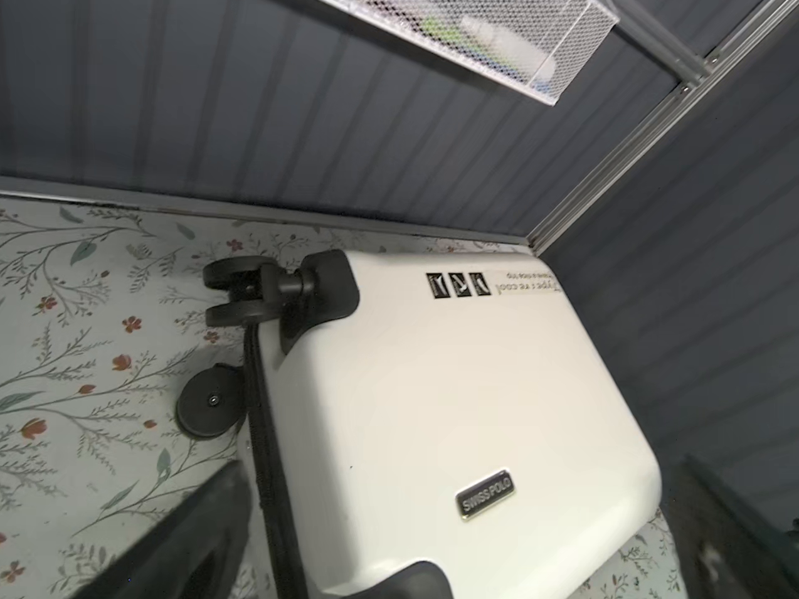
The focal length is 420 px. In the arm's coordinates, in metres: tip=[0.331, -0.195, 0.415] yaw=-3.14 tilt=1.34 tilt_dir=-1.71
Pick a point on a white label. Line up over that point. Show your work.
White label: pixel (510, 283)
Where the gripper would land: below the picture
Error right in the picture: about 0.185 m
Error up in the picture: about 0.285 m
Picture right, in the arm's axes = (cos(yaw), sin(yaw)) = (cos(-3.14), sin(-3.14)) = (-1.000, -0.002)
Picture up, in the arm's axes = (-sin(yaw), cos(yaw)) = (0.002, -1.000)
Move = error right * picture right + error up * picture up = 0.185 * (-1.000, -0.002) + 0.285 * (0.002, -1.000) = (-0.184, -0.285) m
Target = tip + move = (0.331, -0.195) + (-0.184, -0.285) = (0.147, -0.480) m
Distance to move = sqrt((-0.184)^2 + (-0.285)^2) = 0.339 m
Lined up already (within 0.02 m)? 0.339 >= 0.02, so no
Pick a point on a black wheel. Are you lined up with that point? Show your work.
Black wheel: pixel (209, 411)
Where the gripper would land: below the picture
Error right in the picture: about -0.050 m
Error up in the picture: about 0.159 m
Picture right, in the arm's axes = (cos(yaw), sin(yaw)) = (cos(-3.14), sin(-3.14)) = (-1.000, -0.002)
Picture up, in the arm's axes = (-sin(yaw), cos(yaw)) = (0.002, -1.000)
Move = error right * picture right + error up * picture up = -0.050 * (-1.000, -0.002) + 0.159 * (0.002, -1.000) = (0.050, -0.159) m
Target = tip + move = (0.331, -0.195) + (0.050, -0.159) = (0.381, -0.354) m
Distance to move = sqrt(0.050^2 + (-0.159)^2) = 0.167 m
Lined up (within 0.02 m)? 0.167 >= 0.02, so no
